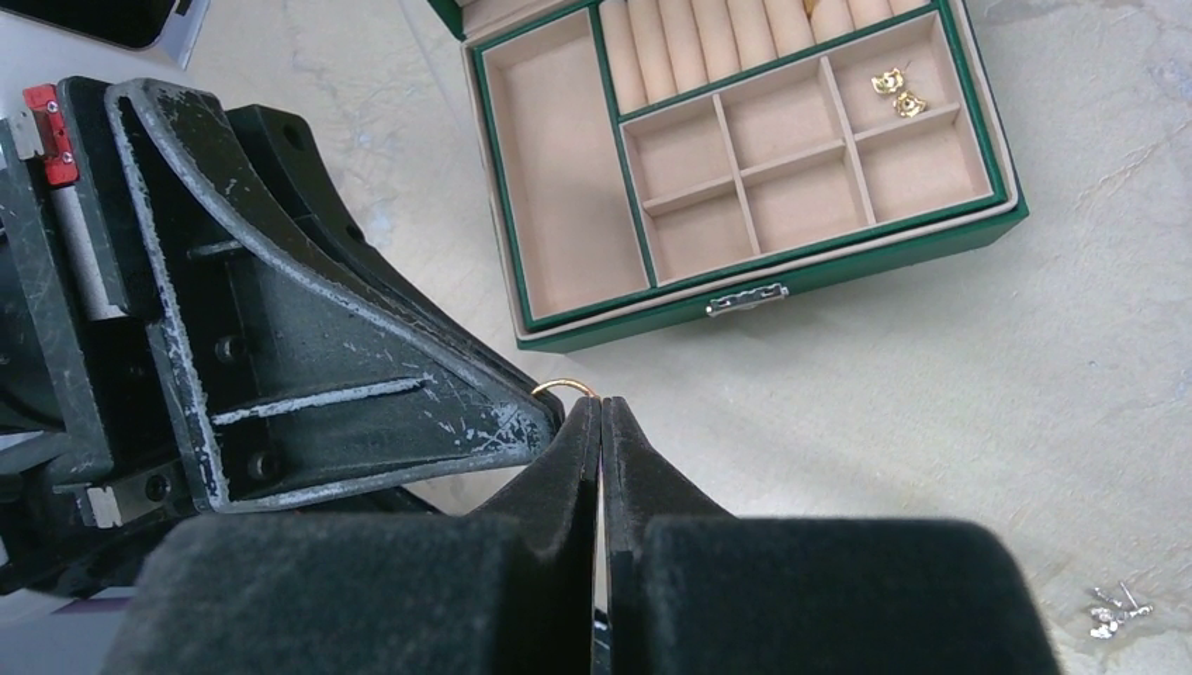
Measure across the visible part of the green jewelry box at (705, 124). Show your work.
Physical size ≈ 22.3 cm
Edges: (489, 180), (978, 55)
Size in pixels = √((978 - 489)² + (180 - 55)²) = 505 px
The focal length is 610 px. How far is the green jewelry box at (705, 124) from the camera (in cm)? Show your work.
Depth = focal length × physical size / size in pixels = 610 × 22.3 / 505 = 26.9 cm
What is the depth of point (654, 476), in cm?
9.4
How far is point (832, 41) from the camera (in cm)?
26.4
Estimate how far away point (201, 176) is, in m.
0.132
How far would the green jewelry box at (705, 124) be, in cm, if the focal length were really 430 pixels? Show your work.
Depth = focal length × physical size / size in pixels = 430 × 22.3 / 505 = 19.0 cm
